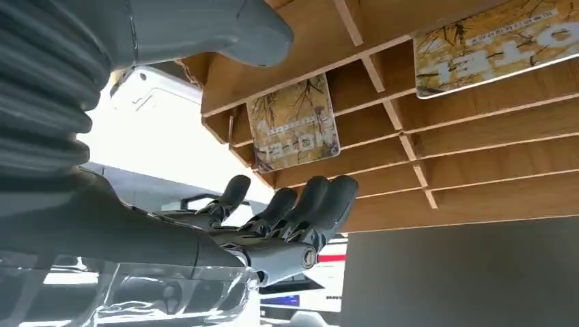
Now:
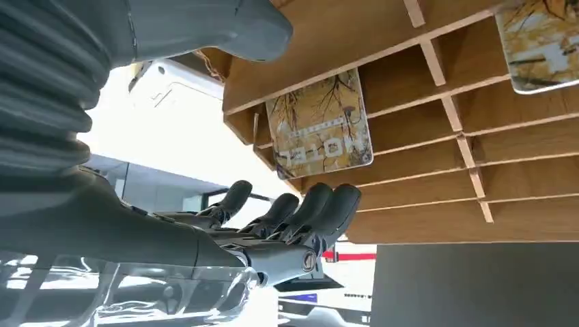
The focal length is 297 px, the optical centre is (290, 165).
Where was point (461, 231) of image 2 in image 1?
[412, 217]
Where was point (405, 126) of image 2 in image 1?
[359, 126]
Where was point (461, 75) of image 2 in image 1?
[396, 84]
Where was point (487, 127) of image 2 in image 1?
[420, 126]
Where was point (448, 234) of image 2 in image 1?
[402, 220]
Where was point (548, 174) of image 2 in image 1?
[475, 164]
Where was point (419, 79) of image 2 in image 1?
[365, 87]
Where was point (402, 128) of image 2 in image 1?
[356, 127]
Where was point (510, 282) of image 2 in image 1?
[459, 263]
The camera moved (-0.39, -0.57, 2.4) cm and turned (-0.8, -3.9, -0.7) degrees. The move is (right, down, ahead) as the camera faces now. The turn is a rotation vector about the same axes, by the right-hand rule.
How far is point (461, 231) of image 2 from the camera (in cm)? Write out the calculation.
Match in image 1: (412, 217)
Lens distortion: small
With the camera's turn undone = (412, 217) rotated by (0.8, 3.9, 0.7) degrees = (435, 216)
Disparity in x = 435 − 461 = -26 px
Pixels from centre = 435 − 290 = 145 px
Depth = (focal length × move right − pixels from centre × move ahead) / disparity = (297 × (-0.39) − 145 × 2.4) / (-26) = (-115.83 − 348) / (-26) = -463.83 / (-26) = 17.8 cm
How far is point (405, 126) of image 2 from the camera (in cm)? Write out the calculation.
Match in image 1: (359, 126)
Lens distortion: small
With the camera's turn undone = (359, 126) rotated by (0.8, 3.9, 0.7) degrees = (381, 122)
Disparity in x = 381 − 405 = -24 px
Pixels from centre = 381 − 290 = 91 px
Depth = (focal length × move right − pixels from centre × move ahead) / disparity = (297 × (-0.39) − 91 × 2.4) / (-24) = (-115.83 − 218.4) / (-24) = -334.23 / (-24) = 13.9 cm
